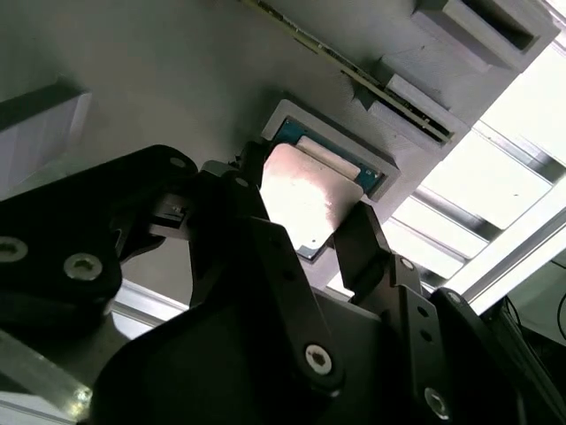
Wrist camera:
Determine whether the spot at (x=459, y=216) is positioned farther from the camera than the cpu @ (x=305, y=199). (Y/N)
Y
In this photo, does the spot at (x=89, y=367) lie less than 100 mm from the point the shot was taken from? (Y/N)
Y
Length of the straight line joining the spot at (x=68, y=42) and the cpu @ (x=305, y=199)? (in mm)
about 111 mm
